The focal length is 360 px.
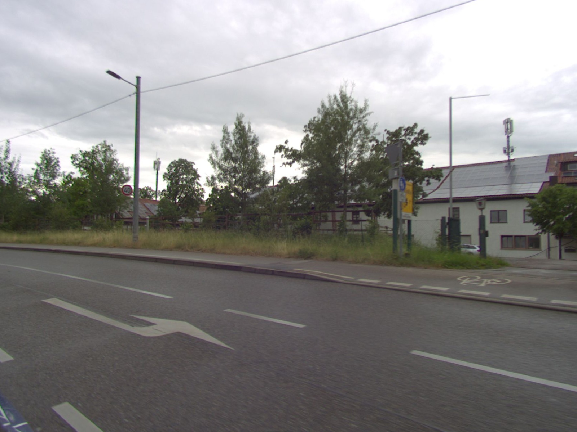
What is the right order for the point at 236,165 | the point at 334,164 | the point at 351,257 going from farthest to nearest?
1. the point at 236,165
2. the point at 334,164
3. the point at 351,257

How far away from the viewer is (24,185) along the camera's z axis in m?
33.0

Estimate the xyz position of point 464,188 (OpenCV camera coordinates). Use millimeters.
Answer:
(24015, -3650, 49950)

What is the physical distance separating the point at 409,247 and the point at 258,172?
11.2 metres

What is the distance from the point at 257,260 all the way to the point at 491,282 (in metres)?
6.86

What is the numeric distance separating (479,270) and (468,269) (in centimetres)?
62

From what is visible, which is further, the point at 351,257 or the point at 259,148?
the point at 259,148

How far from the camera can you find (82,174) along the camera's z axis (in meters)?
62.5

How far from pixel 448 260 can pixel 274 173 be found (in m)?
14.9

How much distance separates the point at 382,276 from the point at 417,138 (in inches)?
964

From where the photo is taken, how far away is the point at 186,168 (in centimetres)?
6415

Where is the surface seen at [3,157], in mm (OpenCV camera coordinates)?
(-29912, -5935, 36781)

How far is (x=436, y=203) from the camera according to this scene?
4585 cm

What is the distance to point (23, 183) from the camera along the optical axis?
125 feet

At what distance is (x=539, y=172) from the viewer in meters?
47.5

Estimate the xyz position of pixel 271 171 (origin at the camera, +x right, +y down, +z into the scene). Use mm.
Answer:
(-1090, -2835, 23318)

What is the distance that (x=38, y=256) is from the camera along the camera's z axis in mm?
15612

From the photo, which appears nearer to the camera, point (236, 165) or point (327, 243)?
point (327, 243)

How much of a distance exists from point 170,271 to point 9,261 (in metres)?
8.28

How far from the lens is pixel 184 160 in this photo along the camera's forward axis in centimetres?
6463

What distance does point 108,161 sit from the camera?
31501 millimetres

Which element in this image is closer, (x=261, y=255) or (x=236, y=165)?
(x=261, y=255)

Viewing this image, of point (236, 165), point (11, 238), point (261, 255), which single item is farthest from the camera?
point (11, 238)
